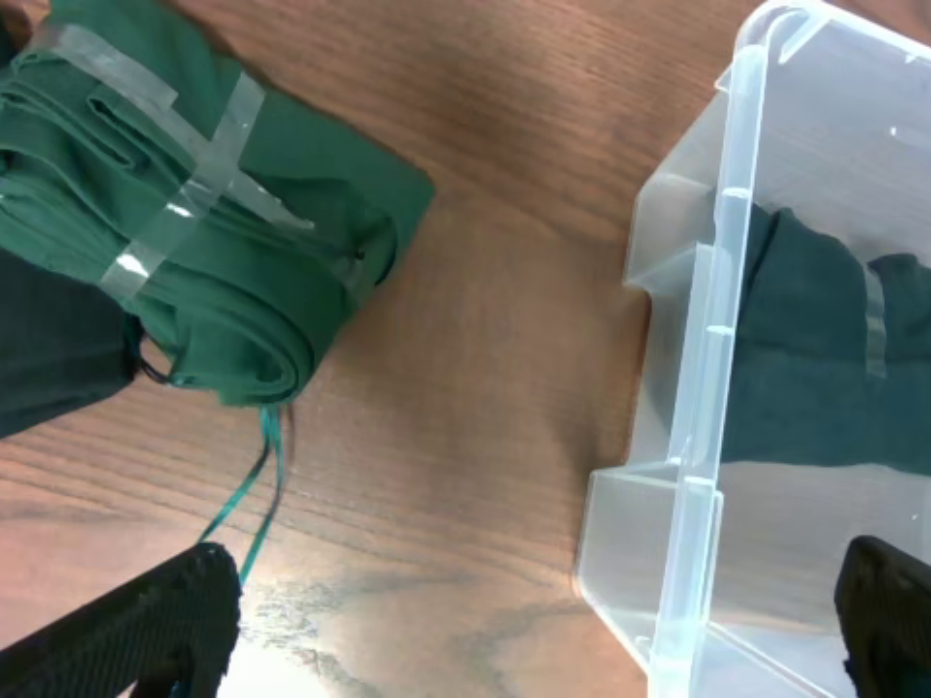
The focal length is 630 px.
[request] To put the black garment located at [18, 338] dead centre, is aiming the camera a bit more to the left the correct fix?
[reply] yes
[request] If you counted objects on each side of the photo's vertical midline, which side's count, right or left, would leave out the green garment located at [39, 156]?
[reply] right
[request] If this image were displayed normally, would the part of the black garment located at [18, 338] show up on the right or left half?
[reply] left
